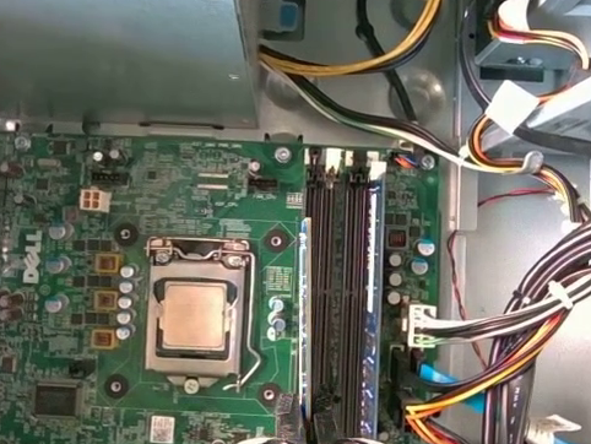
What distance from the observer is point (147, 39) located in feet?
0.491

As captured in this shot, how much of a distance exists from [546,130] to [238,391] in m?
0.177

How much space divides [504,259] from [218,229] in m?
0.152

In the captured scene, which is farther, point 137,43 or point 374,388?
point 374,388

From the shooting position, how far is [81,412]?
23.4cm

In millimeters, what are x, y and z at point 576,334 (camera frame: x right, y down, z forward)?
(152, 61, 266)

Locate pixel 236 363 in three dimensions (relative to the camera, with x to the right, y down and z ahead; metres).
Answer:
(-0.029, 0.069, 0.235)

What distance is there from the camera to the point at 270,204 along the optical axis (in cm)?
24.4

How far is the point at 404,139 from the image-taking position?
0.244 metres

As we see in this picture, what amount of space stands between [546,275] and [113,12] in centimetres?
18.2

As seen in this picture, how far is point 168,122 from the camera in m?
0.249

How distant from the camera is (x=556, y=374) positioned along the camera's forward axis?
26.5cm

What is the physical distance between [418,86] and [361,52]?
0.036m

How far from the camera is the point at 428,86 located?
263 millimetres

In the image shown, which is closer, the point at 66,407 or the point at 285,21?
the point at 66,407

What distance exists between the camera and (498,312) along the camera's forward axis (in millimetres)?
260

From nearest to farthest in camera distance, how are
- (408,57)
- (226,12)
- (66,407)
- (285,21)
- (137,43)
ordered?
(226,12), (137,43), (408,57), (66,407), (285,21)
